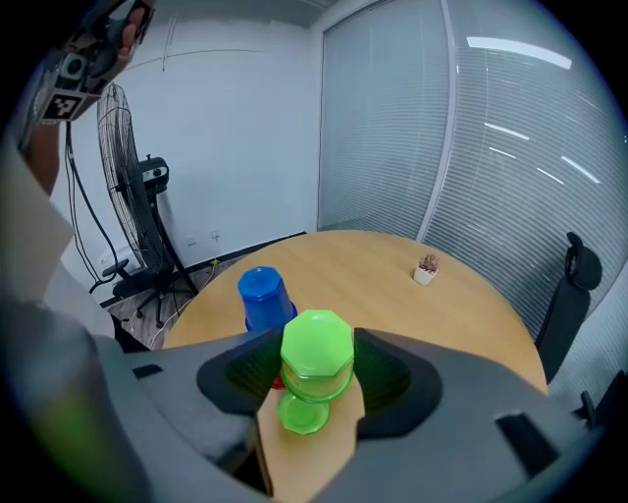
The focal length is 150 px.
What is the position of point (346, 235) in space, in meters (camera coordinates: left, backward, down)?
(-0.125, -0.590, -0.078)

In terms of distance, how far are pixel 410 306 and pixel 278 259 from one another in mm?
386

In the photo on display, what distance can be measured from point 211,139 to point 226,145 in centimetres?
14.4

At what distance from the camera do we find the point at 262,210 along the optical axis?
1.557m

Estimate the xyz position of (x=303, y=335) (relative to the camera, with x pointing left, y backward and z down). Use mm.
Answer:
(8, -94, 56)

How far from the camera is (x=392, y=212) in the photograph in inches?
36.70

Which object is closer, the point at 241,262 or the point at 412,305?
the point at 412,305

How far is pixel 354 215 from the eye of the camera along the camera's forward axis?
1.239 metres

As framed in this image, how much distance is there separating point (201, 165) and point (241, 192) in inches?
18.10

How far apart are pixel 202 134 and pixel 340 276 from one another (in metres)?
1.582

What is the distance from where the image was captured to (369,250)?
0.510m

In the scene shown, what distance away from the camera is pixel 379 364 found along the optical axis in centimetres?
6.6

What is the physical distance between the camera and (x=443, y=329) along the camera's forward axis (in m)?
0.253

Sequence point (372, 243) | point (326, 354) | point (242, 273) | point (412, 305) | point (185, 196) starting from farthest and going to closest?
point (185, 196) → point (372, 243) → point (242, 273) → point (412, 305) → point (326, 354)

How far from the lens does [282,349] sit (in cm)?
8.9

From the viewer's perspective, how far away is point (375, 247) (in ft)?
1.734

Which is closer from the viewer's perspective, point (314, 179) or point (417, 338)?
point (417, 338)
